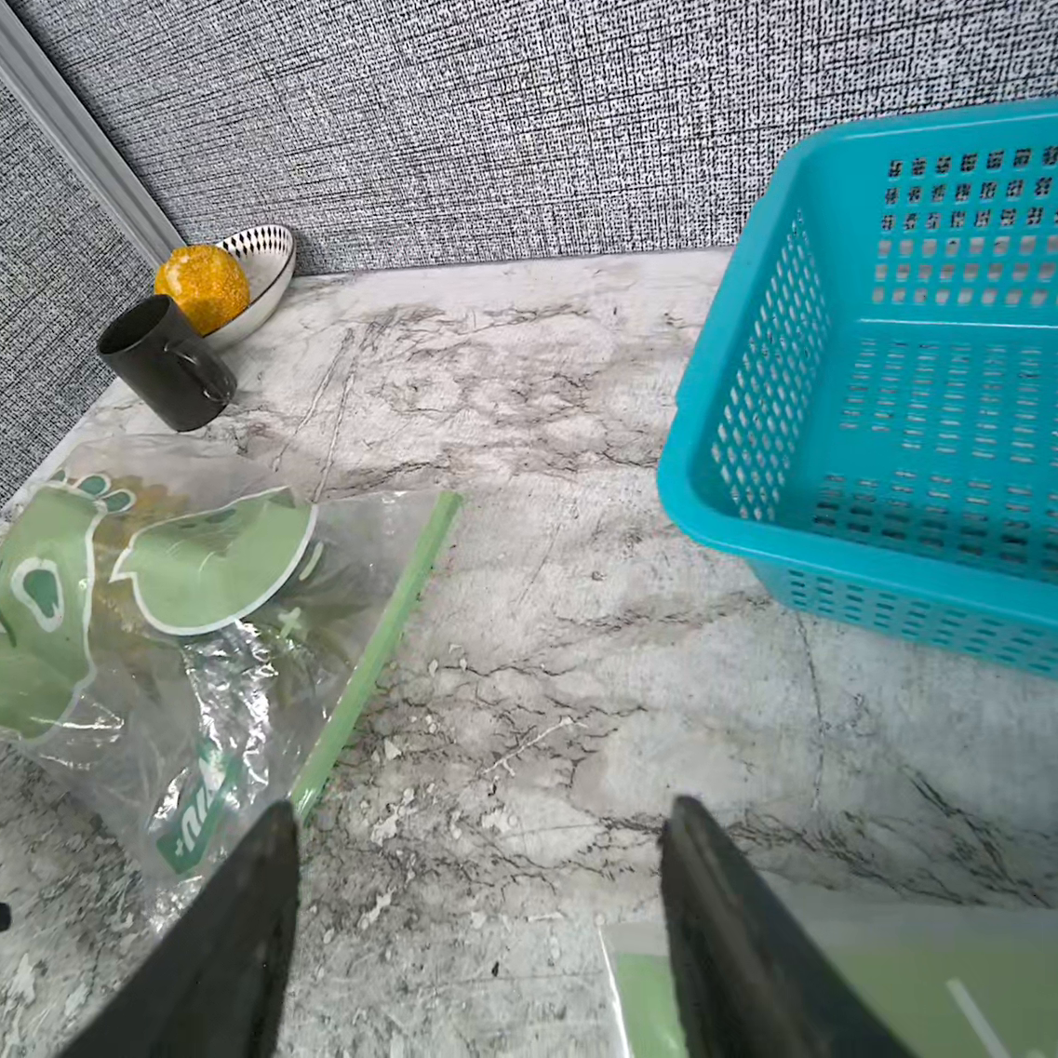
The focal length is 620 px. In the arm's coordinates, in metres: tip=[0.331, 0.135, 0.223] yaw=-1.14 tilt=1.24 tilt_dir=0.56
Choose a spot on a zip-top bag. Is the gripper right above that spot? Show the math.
Zip-top bag: pixel (190, 569)
Spot straight below the gripper: (676, 1004)
Gap right in the image ≈ -0.207 m
Gap up in the image ≈ 0.167 m
Image right, in the arm's axes = (cos(yaw), sin(yaw)) = (cos(-1.14), sin(-1.14)) = (0.418, -0.909)
Image up, in the arm's axes = (-sin(yaw), cos(yaw)) = (0.909, 0.418)
Move = gap right · image right + gap up · image up = -0.207 · (0.418, -0.909) + 0.167 · (0.909, 0.418) = (0.065, 0.258) m
Target = tip + move = (0.331, 0.135) + (0.065, 0.258) = (0.396, 0.393) m
Length of the move = √(0.065² + 0.258²) = 0.266 m
Lined up (within 0.02 m)? 0.266 ≥ 0.02, so no
